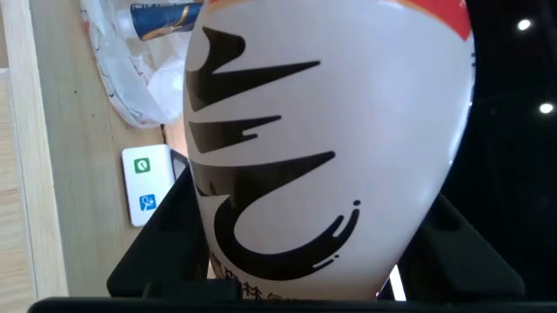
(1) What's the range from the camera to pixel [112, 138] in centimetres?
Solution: Around 33.5 centimetres
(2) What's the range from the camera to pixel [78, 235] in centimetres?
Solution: Around 22.2 centimetres
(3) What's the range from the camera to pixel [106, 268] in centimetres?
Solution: Around 25.6 centimetres
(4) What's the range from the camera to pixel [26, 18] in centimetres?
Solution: Around 20.9 centimetres
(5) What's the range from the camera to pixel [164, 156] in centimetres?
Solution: Around 35.5 centimetres
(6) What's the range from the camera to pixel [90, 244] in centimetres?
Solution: Around 23.6 centimetres
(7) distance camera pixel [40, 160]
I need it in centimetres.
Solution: Around 19.9 centimetres
